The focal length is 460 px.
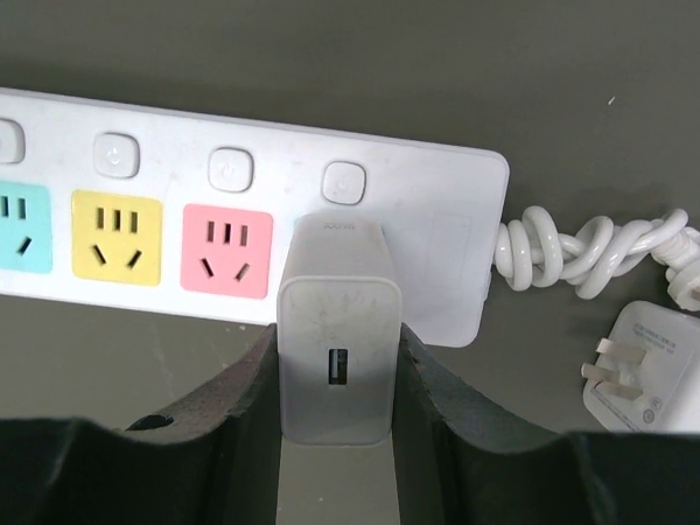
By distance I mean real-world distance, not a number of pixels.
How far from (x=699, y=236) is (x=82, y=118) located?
24.4 cm

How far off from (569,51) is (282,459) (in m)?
0.227

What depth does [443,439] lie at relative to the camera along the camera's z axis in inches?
2.72

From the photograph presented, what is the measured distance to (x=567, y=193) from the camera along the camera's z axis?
0.198 m

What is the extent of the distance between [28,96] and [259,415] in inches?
5.89

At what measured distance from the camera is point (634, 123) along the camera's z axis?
192 millimetres

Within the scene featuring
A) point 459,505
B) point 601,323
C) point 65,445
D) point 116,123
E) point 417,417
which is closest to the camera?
point 65,445

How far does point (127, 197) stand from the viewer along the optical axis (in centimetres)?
16.9

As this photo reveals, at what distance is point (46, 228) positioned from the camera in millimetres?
171

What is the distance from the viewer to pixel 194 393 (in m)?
0.090

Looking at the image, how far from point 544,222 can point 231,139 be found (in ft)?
0.401

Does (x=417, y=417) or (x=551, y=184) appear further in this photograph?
(x=551, y=184)

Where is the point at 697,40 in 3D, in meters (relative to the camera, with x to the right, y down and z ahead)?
(0.141, -0.090, 0.185)

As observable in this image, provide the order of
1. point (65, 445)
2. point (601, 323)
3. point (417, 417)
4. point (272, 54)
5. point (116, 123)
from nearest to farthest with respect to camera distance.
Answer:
point (65, 445)
point (417, 417)
point (116, 123)
point (272, 54)
point (601, 323)

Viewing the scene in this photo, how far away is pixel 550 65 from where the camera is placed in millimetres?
187

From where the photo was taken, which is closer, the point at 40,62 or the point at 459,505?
the point at 459,505

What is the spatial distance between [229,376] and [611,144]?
18.4 centimetres

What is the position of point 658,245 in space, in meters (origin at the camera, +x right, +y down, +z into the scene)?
(0.120, -0.007, 0.176)

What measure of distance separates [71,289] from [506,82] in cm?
19.3

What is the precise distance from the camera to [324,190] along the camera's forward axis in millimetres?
168

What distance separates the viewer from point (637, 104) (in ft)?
0.625

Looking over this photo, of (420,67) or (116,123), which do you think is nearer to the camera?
(116,123)

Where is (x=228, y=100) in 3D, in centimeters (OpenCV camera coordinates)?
(-5.0, -6.7, 19.0)
